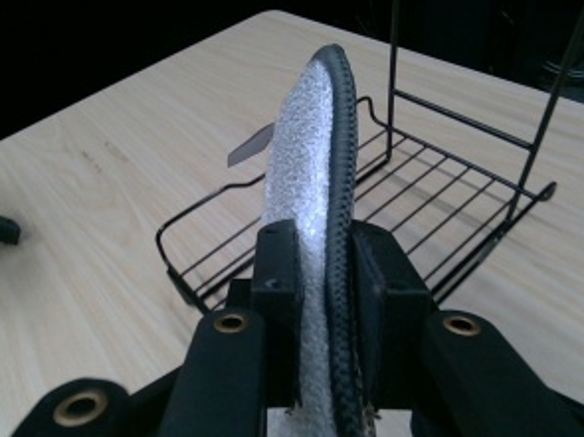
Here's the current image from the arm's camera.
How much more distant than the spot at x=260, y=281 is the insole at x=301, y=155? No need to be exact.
5 centimetres
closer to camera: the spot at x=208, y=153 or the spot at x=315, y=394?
the spot at x=315, y=394
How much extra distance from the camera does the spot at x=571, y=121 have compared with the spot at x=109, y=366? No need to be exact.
9 centimetres
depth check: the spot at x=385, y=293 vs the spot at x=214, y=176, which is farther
the spot at x=214, y=176
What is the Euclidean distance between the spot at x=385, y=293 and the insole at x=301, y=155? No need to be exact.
7 centimetres
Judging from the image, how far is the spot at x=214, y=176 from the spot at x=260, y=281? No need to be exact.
30 centimetres
